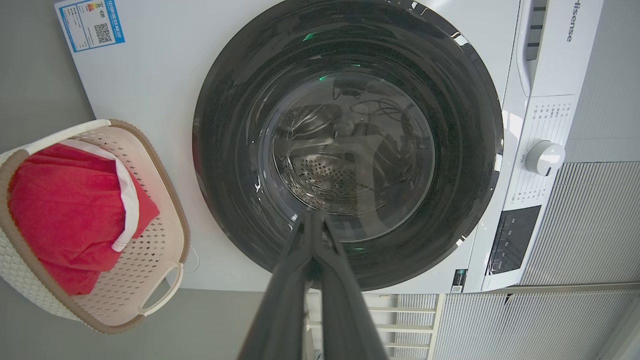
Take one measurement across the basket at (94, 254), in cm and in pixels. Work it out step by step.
Physical size ≈ 23.3 cm
Endpoints: (94, 120), (94, 328)
Apparent size = 328 - 120 = 208 px
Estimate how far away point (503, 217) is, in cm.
40.1
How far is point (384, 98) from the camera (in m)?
0.36
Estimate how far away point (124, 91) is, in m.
0.34
